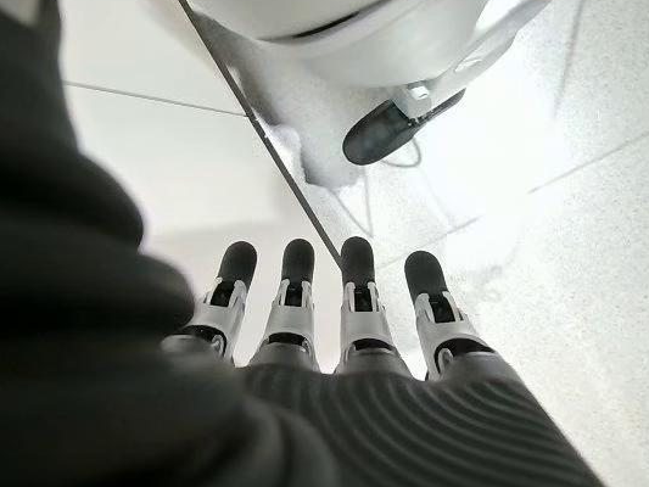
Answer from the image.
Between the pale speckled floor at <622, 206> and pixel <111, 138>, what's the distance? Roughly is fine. 587 mm.
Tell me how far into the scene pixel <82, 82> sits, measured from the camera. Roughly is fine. 266 mm.
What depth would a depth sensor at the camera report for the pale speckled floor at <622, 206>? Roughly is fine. 492 mm.
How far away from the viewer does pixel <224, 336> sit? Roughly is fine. 95 mm.
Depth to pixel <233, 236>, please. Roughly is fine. 347 mm.
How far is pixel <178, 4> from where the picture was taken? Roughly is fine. 510 mm.
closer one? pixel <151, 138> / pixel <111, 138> Pixel <111, 138>.
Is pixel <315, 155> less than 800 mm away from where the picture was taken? Yes.
